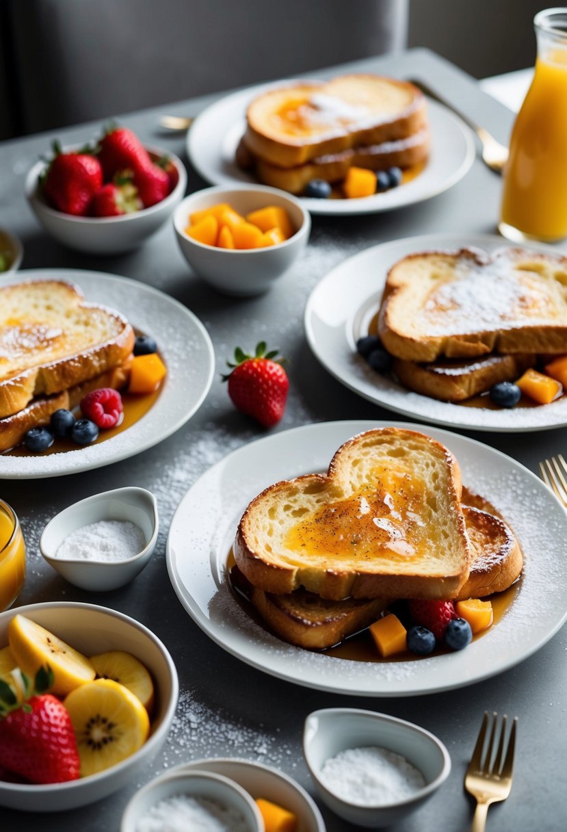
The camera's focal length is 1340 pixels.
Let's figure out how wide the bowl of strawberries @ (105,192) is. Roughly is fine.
~0.13 m

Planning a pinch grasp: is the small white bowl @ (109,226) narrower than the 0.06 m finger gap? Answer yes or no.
no

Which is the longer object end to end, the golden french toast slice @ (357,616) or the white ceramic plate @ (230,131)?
the white ceramic plate

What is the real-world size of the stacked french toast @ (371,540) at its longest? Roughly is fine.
~0.16 m

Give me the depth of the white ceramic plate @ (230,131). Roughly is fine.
~1.24 m

